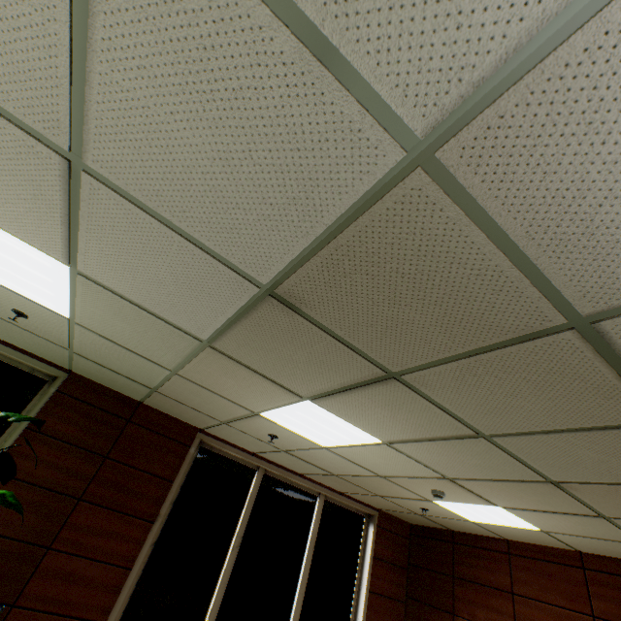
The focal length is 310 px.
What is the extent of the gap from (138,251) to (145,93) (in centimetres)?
90

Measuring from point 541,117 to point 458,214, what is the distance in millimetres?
325

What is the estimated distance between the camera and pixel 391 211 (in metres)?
1.12

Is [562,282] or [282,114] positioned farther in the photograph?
[562,282]

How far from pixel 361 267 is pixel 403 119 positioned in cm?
60

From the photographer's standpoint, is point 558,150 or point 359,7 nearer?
point 359,7

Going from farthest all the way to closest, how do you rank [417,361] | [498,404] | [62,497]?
[62,497] > [498,404] > [417,361]

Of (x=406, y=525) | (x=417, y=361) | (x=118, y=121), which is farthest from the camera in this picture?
(x=406, y=525)

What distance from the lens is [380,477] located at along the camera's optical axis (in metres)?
4.24

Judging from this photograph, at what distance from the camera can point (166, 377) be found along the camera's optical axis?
11.2 feet

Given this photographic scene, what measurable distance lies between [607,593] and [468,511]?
187 cm

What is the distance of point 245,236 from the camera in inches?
55.6

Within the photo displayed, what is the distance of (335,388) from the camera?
2.42 m

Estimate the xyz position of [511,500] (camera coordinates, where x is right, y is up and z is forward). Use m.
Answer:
(2.22, -2.09, 3.42)

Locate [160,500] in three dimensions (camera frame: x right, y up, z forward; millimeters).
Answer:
(-2086, -2639, 4320)

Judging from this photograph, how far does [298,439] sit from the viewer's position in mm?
3842

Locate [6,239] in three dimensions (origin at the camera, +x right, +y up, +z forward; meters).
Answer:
(-1.96, 0.46, 2.00)

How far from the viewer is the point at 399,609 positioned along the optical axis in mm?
5762

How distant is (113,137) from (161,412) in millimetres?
4432

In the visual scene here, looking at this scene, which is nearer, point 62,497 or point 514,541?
point 62,497

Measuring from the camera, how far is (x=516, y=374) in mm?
1660

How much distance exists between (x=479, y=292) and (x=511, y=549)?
604cm

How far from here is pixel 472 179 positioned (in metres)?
0.96
